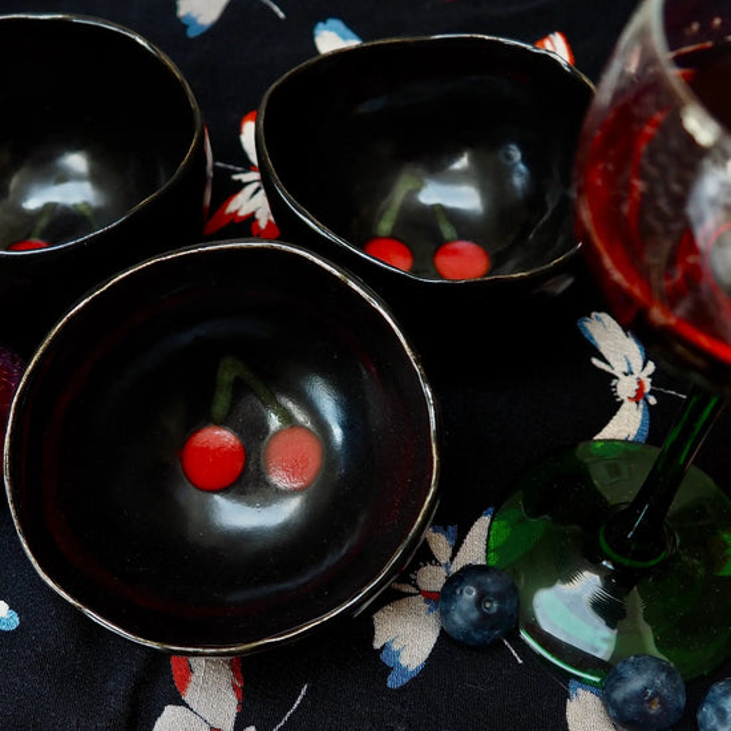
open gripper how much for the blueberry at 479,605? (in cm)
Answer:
1.8cm
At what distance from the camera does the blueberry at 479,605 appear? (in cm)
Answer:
31.0cm
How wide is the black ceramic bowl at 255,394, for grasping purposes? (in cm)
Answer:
9.6cm
